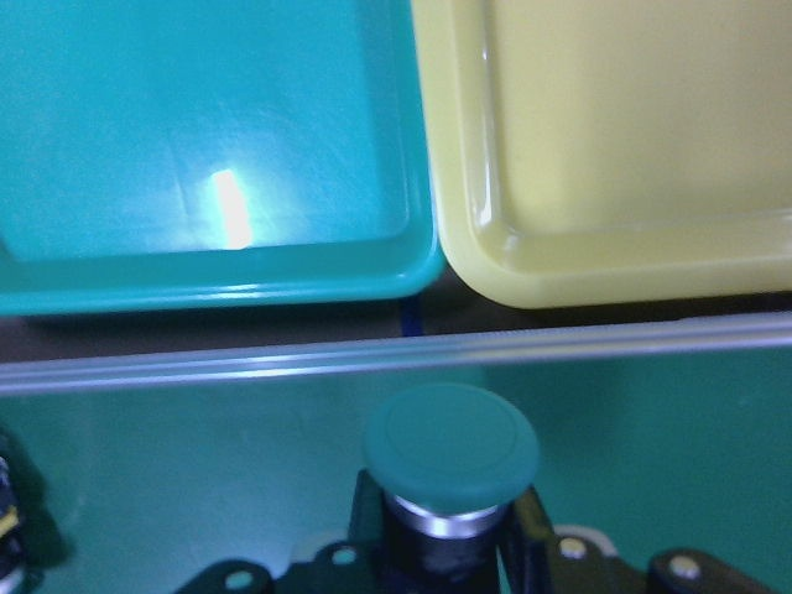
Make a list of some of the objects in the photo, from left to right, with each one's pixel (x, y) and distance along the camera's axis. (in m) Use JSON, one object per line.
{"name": "blue plastic tray", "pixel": [178, 154], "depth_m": 0.259}
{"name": "yellow plastic tray", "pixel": [582, 151], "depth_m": 0.233}

